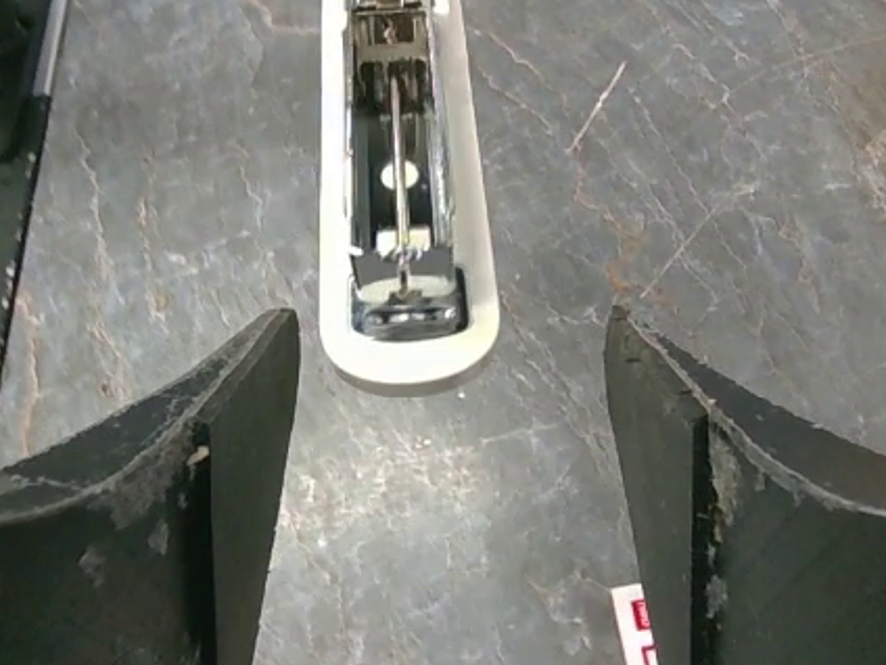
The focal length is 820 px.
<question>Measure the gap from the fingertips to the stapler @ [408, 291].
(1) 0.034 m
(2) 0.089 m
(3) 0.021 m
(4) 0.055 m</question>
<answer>3</answer>
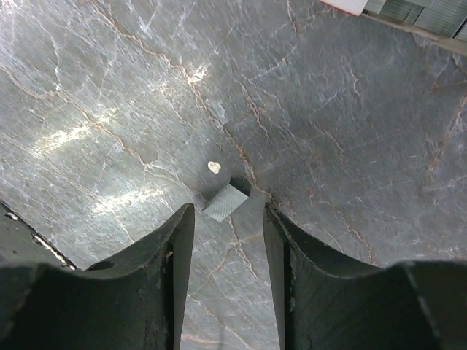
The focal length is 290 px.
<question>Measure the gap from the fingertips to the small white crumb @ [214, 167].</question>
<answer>0.025 m</answer>
